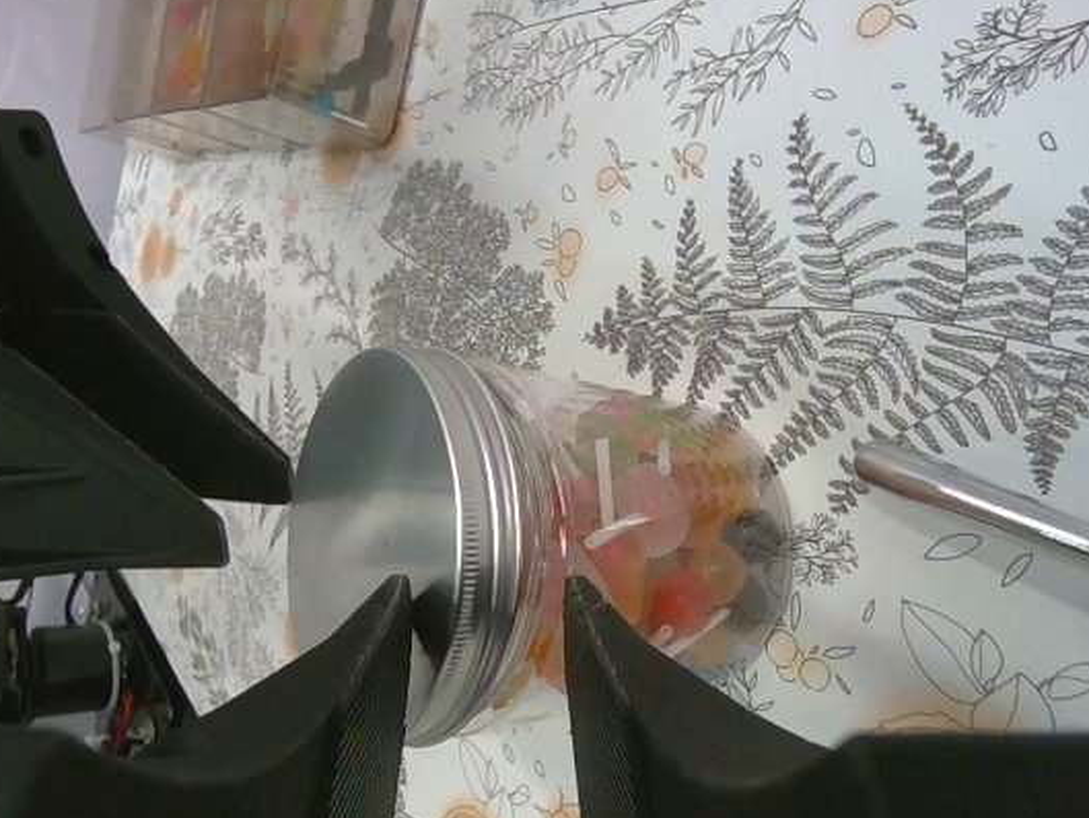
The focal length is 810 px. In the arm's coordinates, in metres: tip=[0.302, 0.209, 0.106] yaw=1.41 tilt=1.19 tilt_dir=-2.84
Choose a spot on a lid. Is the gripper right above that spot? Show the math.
Lid: pixel (406, 479)
Going straight down, the gripper lands at: (489, 593)
Error right in the picture: about -0.015 m
Error up in the picture: about 0.022 m
Picture right, in the arm's axes = (cos(yaw), sin(yaw)) = (cos(1.41), sin(1.41)) = (0.160, 0.987)
Picture up, in the arm's axes = (-sin(yaw), cos(yaw)) = (-0.987, 0.160)
Move = error right * picture right + error up * picture up = -0.015 * (0.160, 0.987) + 0.022 * (-0.987, 0.160) = (-0.024, -0.011) m
New position = tip + move = (0.302, 0.209) + (-0.024, -0.011) = (0.278, 0.198) m
Length of the move = sqrt((-0.024)^2 + (-0.011)^2) = 0.026 m
Lined up (within 0.02 m)? 0.026 >= 0.02, so no
